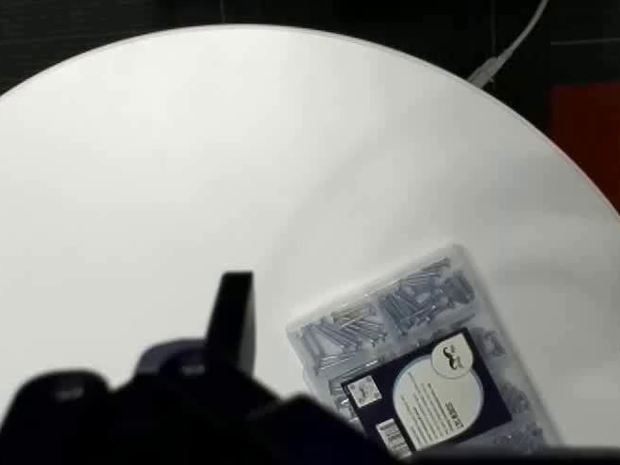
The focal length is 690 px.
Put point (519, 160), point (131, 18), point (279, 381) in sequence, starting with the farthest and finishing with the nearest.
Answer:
point (131, 18)
point (279, 381)
point (519, 160)

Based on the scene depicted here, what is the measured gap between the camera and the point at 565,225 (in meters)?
0.416

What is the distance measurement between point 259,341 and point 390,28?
842 mm

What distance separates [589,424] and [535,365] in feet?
0.163

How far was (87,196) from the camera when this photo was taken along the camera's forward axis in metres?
0.444

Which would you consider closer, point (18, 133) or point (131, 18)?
point (18, 133)

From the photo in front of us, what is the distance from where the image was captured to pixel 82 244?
17.78 inches

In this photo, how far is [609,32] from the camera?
3.720 feet

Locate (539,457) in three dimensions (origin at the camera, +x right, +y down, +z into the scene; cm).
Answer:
(3.2, 3.2, 9.8)

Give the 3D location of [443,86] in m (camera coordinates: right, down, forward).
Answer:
(0.080, -0.087, 0.410)

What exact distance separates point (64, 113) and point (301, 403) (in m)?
0.382

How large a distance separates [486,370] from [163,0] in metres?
0.925

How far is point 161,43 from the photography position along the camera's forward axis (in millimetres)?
419

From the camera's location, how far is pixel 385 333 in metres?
0.441

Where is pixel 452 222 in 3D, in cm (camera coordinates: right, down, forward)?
(8.8, -0.7, 42.4)

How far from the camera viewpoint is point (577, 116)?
3.812ft

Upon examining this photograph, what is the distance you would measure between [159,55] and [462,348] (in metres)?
0.262

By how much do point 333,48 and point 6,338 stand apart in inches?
11.58

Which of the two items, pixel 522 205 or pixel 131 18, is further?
pixel 131 18

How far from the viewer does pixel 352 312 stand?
441 mm

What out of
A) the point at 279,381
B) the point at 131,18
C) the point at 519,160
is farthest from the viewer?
the point at 131,18

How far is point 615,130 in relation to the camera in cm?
115.9
